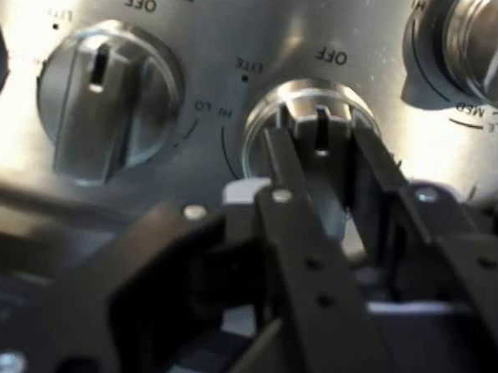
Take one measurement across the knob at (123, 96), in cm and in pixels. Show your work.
Physical size ≈ 4.2 cm
Endpoints: (41, 119), (181, 81)
Size in pixels = √((181 - 41)² + (119 - 81)²) = 145 px
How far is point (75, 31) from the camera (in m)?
0.175
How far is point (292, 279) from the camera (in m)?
0.093
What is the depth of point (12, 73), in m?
0.199
